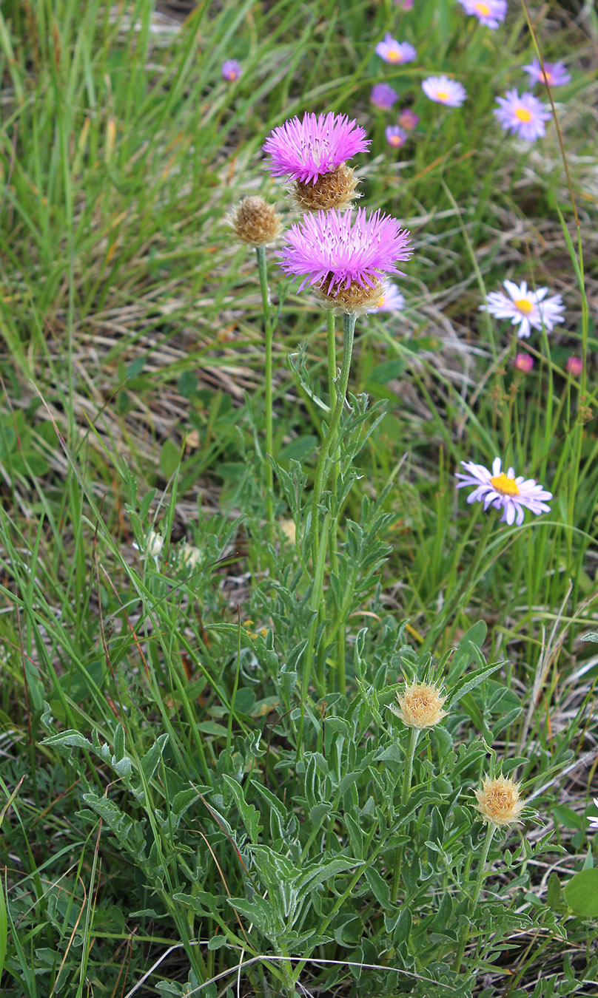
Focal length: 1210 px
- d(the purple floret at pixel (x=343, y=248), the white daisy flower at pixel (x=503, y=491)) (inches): 6.6
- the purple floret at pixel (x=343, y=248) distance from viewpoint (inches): 16.0
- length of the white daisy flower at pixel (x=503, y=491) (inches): 1.7
